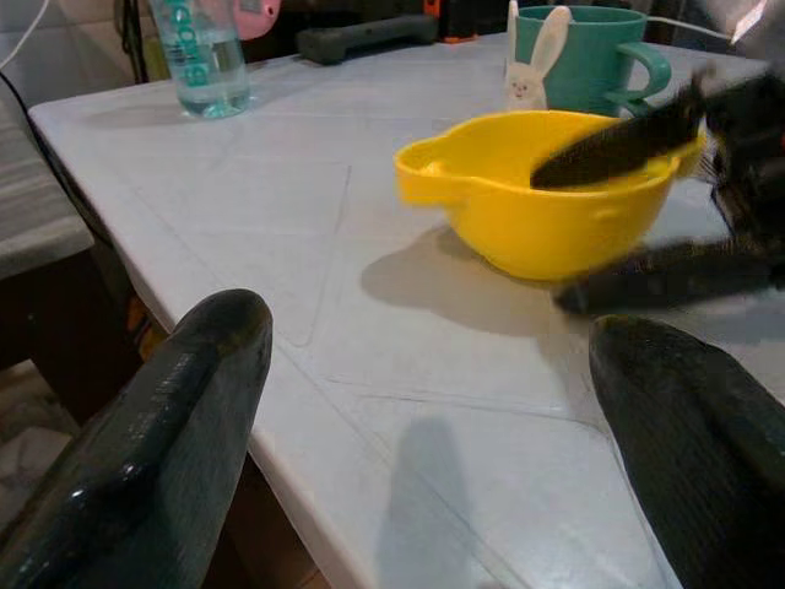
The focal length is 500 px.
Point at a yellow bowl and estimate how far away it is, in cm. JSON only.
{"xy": [532, 244], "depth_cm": 20.7}
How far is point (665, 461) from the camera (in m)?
0.073
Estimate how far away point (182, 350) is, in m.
0.072
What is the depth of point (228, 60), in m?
0.451
